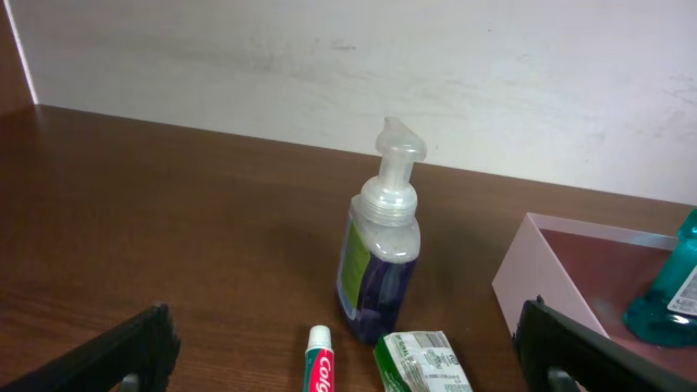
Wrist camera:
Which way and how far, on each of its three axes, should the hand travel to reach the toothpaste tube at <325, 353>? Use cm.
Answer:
left: 1.7, down: 13.8 and forward: 10.5
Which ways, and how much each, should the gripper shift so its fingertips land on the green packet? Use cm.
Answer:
right: 4.8, down: 13.5 and forward: 9.3
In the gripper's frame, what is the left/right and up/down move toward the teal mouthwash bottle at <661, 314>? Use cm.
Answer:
right: 28.6 and down: 16.5
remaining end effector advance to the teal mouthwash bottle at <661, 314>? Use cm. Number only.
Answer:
17.1
